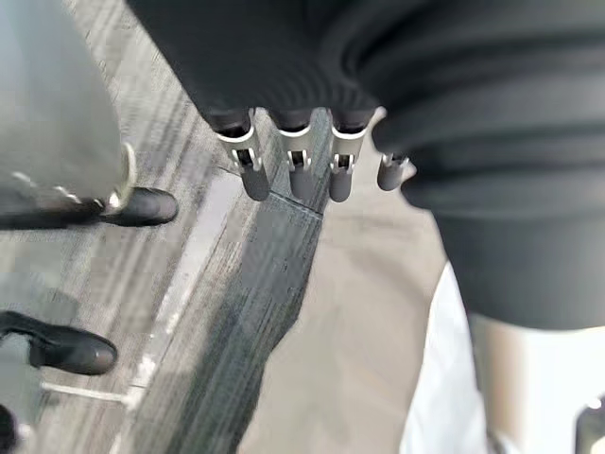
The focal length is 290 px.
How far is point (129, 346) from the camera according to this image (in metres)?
0.55

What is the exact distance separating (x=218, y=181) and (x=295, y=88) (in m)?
0.53

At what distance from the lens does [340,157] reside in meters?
0.15

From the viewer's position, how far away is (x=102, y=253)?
0.52 meters

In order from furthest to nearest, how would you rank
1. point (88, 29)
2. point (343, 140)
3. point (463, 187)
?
point (88, 29) > point (343, 140) > point (463, 187)

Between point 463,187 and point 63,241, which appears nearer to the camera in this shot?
point 463,187

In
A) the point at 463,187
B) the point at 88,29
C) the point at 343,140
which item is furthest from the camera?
the point at 88,29

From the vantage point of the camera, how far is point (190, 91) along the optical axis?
84mm

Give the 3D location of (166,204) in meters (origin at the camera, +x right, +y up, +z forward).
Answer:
(-0.262, 0.057, 0.522)

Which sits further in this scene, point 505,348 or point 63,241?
point 63,241

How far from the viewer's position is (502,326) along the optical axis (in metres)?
0.06

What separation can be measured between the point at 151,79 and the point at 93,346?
0.49 meters

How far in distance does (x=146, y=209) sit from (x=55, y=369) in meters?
0.34

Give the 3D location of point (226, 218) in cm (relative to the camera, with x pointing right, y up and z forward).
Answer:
(-16.9, 3.6, 57.4)

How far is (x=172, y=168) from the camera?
1.780ft

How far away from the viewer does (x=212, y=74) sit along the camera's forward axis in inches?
2.92

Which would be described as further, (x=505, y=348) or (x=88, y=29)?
(x=88, y=29)

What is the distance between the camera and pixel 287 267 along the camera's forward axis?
24.05 inches

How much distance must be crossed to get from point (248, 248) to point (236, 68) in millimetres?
533

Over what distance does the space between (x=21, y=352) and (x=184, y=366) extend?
0.25 metres

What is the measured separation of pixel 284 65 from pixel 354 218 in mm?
332

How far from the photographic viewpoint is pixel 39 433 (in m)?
0.51

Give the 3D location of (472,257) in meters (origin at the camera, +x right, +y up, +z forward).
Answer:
(0.034, -0.005, 0.060)
